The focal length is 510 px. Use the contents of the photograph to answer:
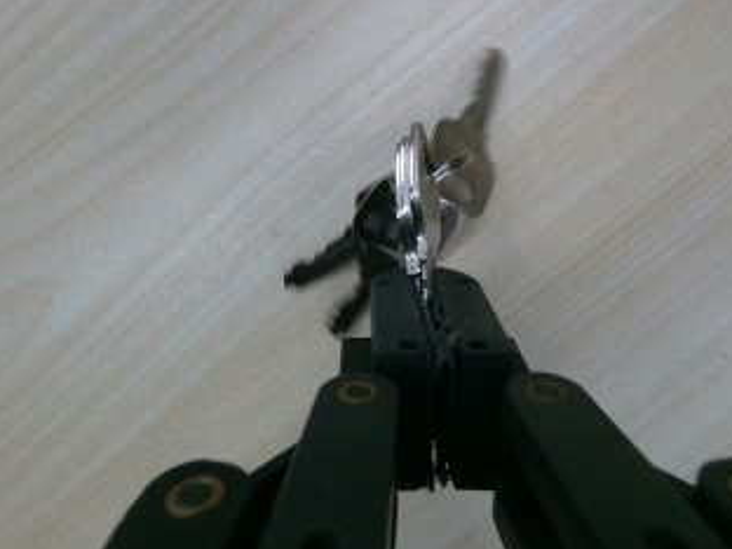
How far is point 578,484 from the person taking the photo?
53 millimetres

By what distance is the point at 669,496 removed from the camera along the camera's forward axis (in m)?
0.051

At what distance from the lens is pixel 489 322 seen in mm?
89

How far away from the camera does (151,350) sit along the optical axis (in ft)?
0.498

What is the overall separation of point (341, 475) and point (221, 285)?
10.5 cm

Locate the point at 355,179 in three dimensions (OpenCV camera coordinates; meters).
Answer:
(-0.003, -0.028, 0.149)

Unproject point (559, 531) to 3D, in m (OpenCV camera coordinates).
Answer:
(0.021, 0.027, 0.053)

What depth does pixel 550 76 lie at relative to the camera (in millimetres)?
147

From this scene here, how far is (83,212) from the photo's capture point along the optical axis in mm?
152

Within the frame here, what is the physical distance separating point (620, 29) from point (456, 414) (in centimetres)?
13.0

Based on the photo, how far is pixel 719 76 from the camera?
0.478ft

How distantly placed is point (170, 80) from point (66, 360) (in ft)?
0.289

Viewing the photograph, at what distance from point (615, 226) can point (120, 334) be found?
149mm

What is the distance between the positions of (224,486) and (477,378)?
4.0 centimetres

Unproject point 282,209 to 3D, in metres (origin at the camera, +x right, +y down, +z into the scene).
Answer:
(-0.024, -0.019, 0.150)

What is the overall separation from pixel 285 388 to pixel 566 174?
4.08 inches

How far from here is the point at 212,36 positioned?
0.151 m

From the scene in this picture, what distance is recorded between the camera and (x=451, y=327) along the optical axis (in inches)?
3.44
